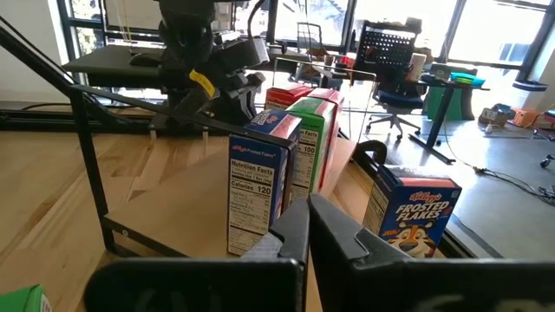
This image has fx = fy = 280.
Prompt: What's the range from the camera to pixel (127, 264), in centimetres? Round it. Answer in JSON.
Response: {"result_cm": 4}

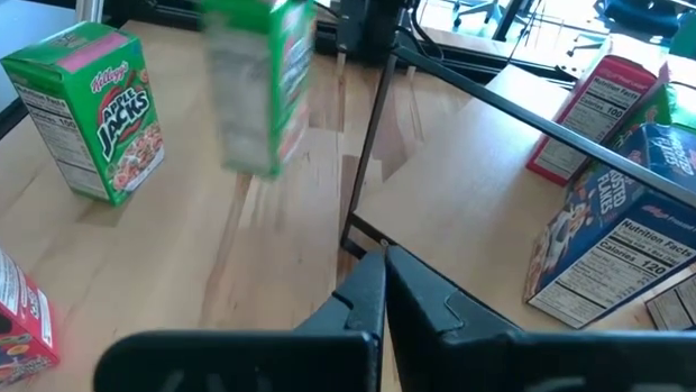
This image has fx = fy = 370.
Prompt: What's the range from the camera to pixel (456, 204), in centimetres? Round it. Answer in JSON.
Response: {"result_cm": 32}

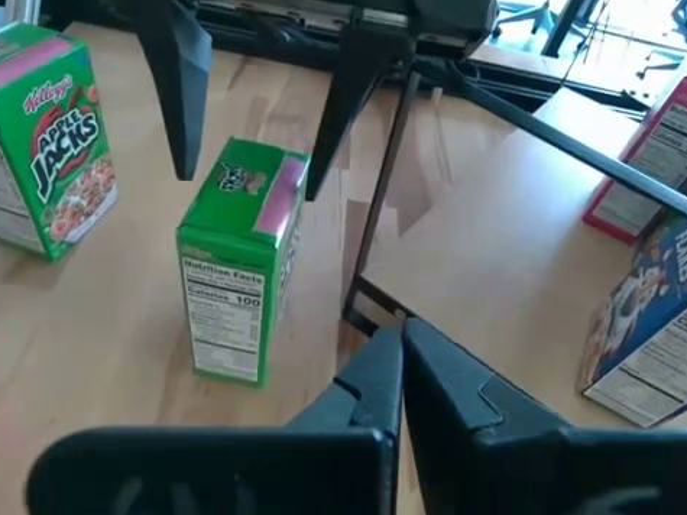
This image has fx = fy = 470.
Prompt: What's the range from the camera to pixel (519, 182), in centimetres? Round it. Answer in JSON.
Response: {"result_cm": 39}

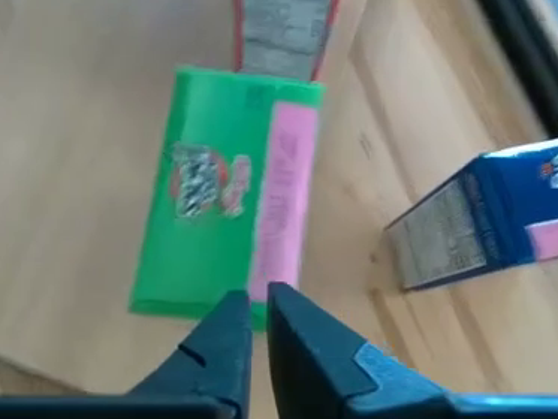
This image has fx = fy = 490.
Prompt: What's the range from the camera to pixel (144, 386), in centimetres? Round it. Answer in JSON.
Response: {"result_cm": 6}

